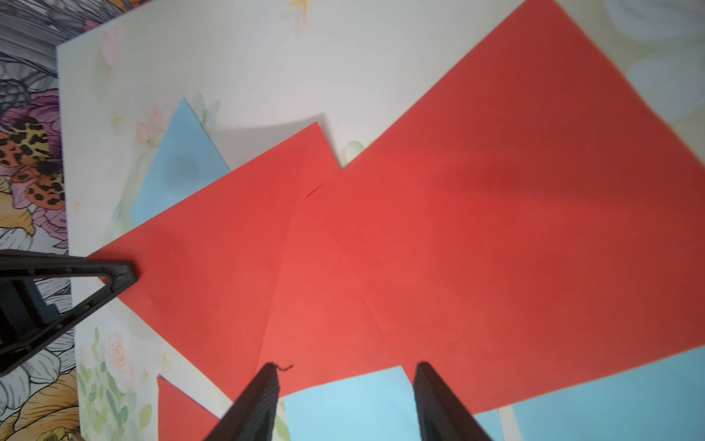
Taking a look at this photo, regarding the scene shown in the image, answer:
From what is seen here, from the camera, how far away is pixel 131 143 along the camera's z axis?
1.209 feet

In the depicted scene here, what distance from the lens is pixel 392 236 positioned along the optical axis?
0.199m

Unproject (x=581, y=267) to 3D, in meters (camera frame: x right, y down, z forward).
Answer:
(0.142, 0.021, 0.148)

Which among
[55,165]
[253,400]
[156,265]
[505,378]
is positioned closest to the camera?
[253,400]

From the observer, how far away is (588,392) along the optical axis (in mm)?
151

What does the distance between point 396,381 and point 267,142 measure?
0.239m

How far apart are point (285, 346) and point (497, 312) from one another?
7.82 inches

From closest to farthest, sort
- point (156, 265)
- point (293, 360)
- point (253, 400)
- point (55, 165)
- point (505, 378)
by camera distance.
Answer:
point (253, 400) < point (505, 378) < point (156, 265) < point (293, 360) < point (55, 165)

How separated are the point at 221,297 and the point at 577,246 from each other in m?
0.284

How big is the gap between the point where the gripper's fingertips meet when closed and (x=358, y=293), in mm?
121

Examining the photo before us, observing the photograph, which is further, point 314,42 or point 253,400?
point 314,42

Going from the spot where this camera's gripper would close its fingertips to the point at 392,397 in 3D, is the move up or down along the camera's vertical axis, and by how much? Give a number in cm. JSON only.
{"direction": "down", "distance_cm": 8.2}

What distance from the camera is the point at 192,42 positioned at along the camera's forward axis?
0.294 metres

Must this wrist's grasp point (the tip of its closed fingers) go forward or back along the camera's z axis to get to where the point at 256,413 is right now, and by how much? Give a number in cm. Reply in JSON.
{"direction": "back", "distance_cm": 2.4}

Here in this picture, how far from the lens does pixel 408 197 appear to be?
7.51 inches

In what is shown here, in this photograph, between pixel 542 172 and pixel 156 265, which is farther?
pixel 156 265

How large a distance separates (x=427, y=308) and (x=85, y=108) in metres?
0.626

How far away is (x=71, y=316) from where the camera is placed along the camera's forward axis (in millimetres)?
178

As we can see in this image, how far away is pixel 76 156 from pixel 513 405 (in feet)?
2.379

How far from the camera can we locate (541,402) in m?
0.162

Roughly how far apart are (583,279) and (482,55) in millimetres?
146

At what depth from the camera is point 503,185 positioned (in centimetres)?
16.3

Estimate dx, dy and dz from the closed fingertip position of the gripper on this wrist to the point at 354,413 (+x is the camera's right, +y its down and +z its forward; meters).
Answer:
(0.007, 0.106, 0.132)

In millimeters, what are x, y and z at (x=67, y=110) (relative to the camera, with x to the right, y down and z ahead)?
(-527, -211, 464)

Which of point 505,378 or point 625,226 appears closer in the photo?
point 625,226

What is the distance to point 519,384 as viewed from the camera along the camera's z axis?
0.167 metres

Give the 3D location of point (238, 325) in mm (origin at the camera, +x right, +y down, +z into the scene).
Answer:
(-113, 93, 258)
